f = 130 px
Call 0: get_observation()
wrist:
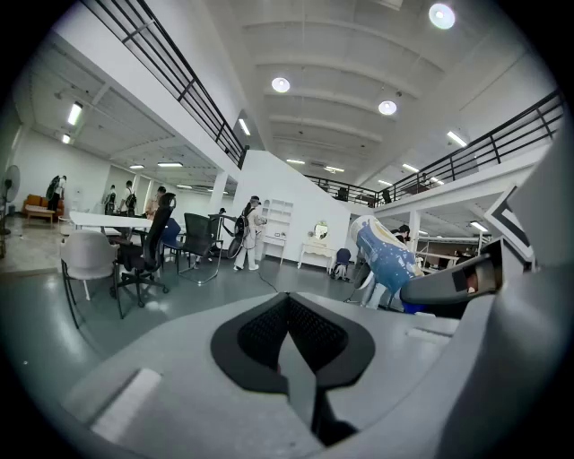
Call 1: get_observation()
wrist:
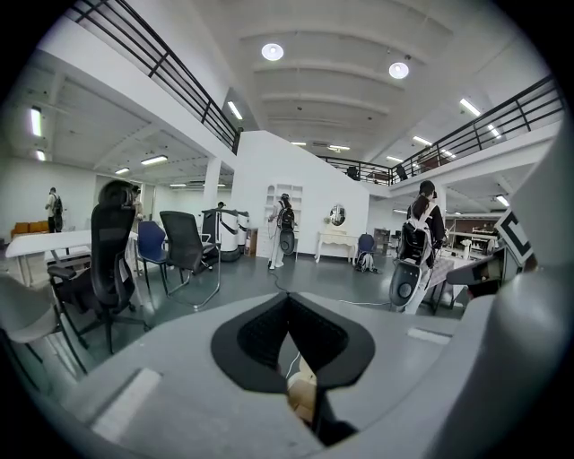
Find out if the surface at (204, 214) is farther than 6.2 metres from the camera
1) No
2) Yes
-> 1)
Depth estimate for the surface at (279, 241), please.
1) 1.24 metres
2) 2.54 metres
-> 2)
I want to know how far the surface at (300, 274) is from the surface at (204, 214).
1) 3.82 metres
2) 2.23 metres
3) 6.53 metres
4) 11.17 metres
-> 2)
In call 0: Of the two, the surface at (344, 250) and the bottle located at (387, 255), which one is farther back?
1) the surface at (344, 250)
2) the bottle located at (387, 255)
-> 1)
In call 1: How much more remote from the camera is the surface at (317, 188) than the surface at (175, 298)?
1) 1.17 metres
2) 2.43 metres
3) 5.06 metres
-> 2)
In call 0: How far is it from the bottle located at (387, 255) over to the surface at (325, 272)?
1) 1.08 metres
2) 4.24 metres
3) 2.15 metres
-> 2)
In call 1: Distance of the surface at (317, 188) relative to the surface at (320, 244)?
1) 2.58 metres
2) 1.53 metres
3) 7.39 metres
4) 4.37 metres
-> 2)
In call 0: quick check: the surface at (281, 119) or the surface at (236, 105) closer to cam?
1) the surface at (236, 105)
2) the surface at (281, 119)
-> 1)
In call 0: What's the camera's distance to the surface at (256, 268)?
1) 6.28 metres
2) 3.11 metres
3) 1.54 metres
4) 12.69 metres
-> 2)
